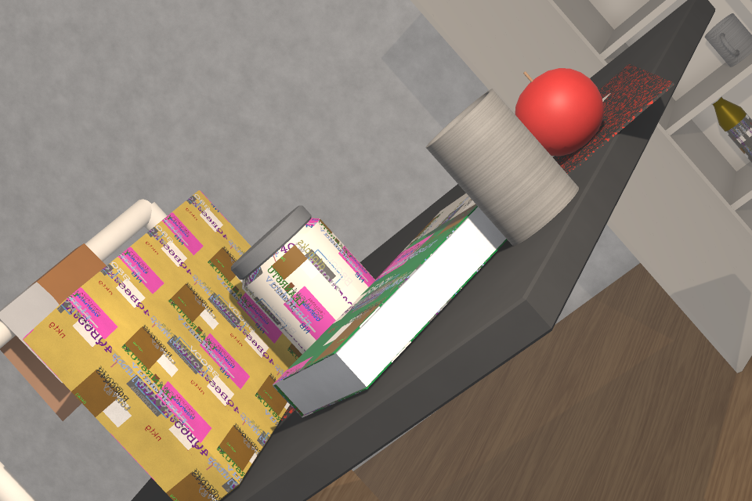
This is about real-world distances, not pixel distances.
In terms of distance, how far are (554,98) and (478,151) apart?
0.529 feet

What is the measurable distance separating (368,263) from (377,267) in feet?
0.33

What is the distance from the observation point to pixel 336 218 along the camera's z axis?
459.3cm

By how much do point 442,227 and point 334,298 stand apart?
11.4 centimetres

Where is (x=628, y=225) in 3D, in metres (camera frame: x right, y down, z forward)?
(0.515, -0.050, 2.956)

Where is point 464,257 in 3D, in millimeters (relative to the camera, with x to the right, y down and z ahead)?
(67, 6, 1087)

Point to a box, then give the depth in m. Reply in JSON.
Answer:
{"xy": [174, 355], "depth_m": 1.136}

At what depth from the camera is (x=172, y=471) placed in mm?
1095

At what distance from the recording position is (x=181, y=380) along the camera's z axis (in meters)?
1.12

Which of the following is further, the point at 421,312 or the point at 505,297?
the point at 421,312

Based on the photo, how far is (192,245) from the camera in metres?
1.28

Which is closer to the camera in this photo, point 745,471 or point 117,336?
point 117,336

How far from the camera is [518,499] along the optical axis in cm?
337.1

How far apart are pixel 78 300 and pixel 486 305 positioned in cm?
31.8

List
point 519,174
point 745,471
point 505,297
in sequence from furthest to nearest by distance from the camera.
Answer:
point 745,471, point 519,174, point 505,297

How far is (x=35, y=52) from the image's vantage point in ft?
15.35

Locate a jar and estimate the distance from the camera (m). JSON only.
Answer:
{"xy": [301, 277], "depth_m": 1.194}

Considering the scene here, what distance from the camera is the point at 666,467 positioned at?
2852 millimetres

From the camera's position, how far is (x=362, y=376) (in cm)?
102.6
